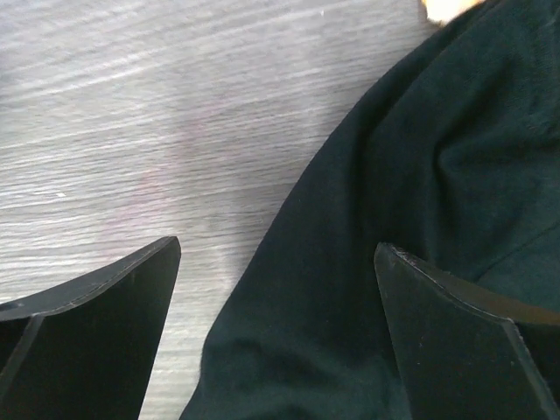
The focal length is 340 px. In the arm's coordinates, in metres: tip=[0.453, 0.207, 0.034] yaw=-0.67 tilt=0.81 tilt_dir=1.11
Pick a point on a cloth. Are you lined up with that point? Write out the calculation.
Cloth: at (440, 168)
Going straight down, the gripper lands at: (275, 250)
Gap right in the picture ~ 0.065 m
Gap up in the picture ~ 0.036 m
Picture right, in the arm's axes = (cos(yaw), sin(yaw)) = (cos(-0.67), sin(-0.67)) = (0.784, -0.621)
Picture up, in the arm's axes = (-sin(yaw), cos(yaw)) = (0.621, 0.784)
Move = gap right * picture right + gap up * picture up = 0.065 * (0.784, -0.621) + 0.036 * (0.621, 0.784) = (0.073, -0.012) m
Target = tip + move = (0.453, 0.207) + (0.073, -0.012) = (0.526, 0.195) m
Distance to move = sqrt(0.073**2 + (-0.012)**2) = 0.074 m
Lined up (within 0.02 m)? 0.074 >= 0.02, so no
